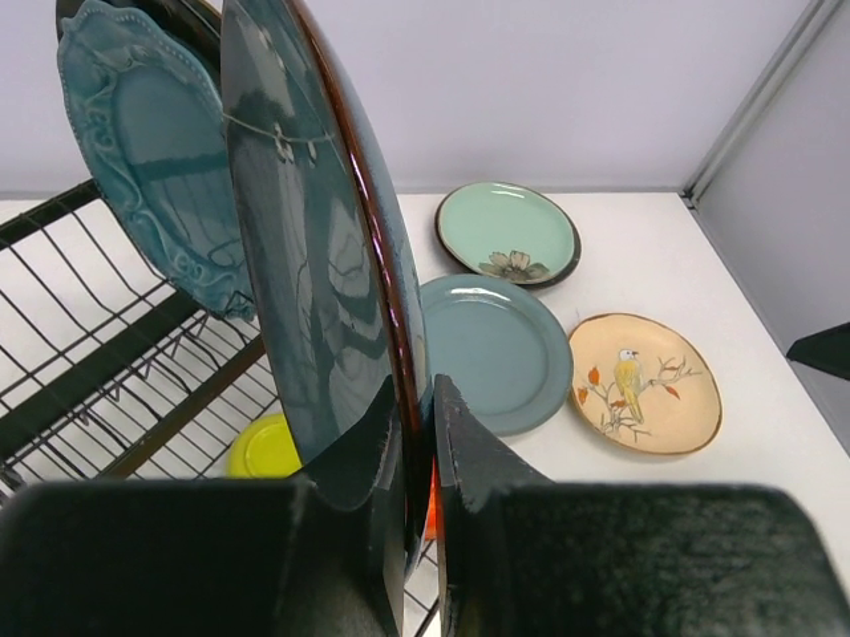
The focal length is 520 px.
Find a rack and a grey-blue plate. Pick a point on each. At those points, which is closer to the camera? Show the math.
Rack: pixel (128, 384), depth ≈ 54.8 cm
Grey-blue plate: pixel (500, 344), depth ≈ 63.2 cm
Compare the depths: 54.8 < 63.2
Closer: rack
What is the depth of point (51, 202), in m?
0.374
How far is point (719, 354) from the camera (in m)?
0.708
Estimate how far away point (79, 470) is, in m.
0.488
